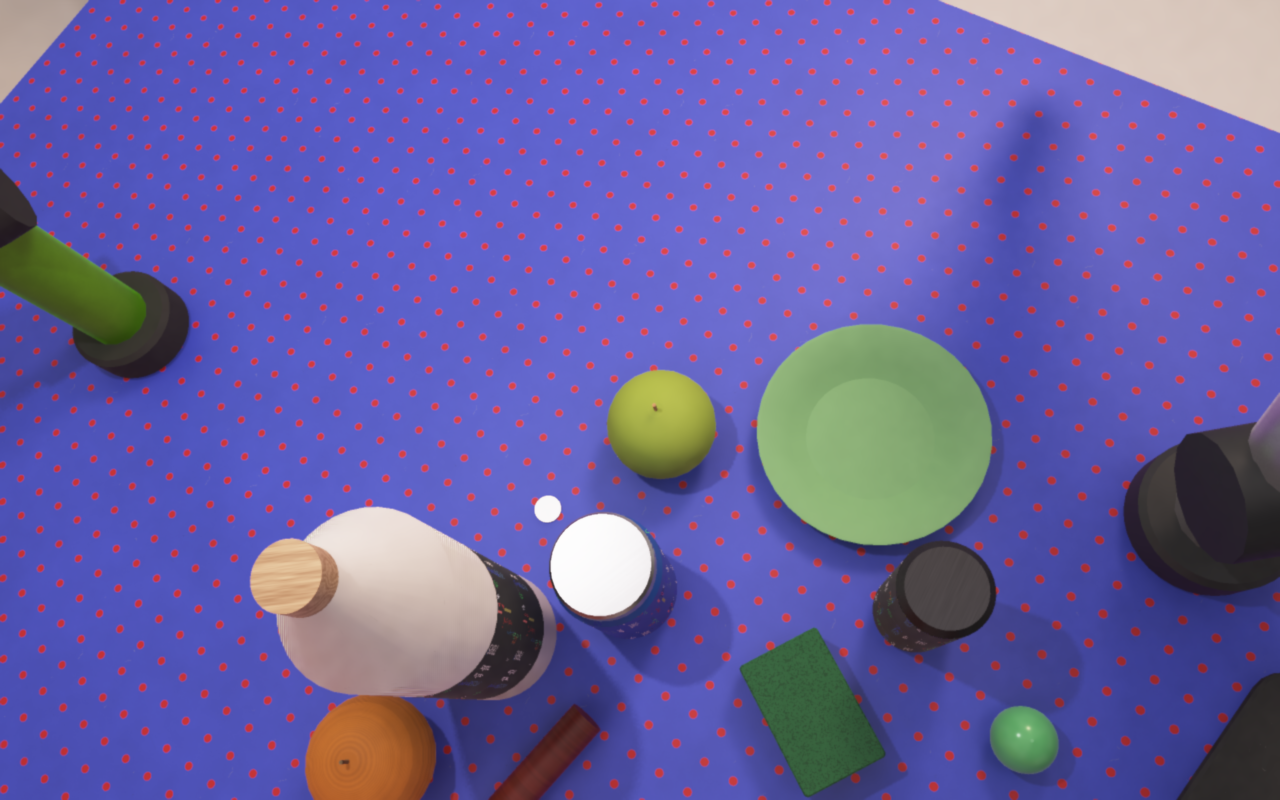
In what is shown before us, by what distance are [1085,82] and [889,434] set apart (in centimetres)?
33.0

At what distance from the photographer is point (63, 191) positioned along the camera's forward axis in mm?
844

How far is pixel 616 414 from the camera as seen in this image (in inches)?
25.64

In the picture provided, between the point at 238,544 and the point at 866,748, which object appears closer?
the point at 866,748

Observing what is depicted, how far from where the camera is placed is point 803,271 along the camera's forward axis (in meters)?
0.731

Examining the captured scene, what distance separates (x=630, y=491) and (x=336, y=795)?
27.3 centimetres

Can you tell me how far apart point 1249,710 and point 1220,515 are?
153 millimetres

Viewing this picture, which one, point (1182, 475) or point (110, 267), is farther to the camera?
point (110, 267)

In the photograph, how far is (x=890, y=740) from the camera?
62.2cm

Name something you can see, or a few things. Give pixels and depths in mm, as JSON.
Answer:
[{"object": "jar", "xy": [612, 575], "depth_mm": 555}, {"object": "can", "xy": [934, 597], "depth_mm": 518}]

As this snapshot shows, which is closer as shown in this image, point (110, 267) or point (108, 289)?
point (108, 289)

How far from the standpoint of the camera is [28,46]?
1854 mm

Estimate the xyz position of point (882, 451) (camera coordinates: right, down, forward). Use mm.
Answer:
(171, 36, 677)

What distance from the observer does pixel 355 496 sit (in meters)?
0.721

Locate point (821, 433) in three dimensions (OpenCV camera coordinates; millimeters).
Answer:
(130, 24, 687)

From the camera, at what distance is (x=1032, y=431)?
67.2 centimetres

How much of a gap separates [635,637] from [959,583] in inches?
9.04

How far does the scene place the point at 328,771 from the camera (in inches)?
23.19
